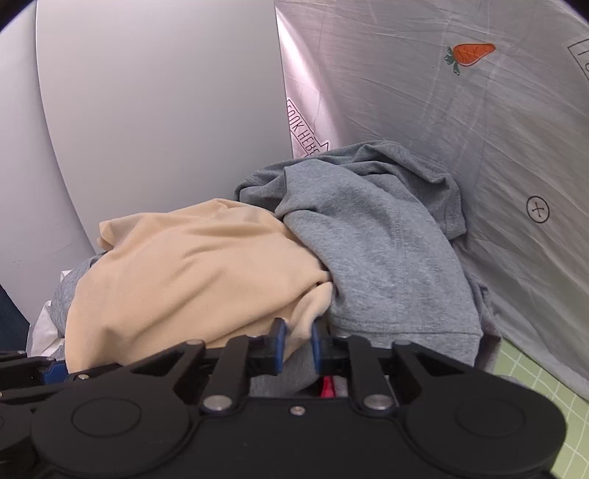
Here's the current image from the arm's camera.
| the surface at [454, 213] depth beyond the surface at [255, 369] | 20.2 centimeters |
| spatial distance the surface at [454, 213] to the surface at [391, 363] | 26.8 centimeters |
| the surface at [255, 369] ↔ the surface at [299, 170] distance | 21.1 centimeters |
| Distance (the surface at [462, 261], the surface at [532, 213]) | 11.1 centimeters |
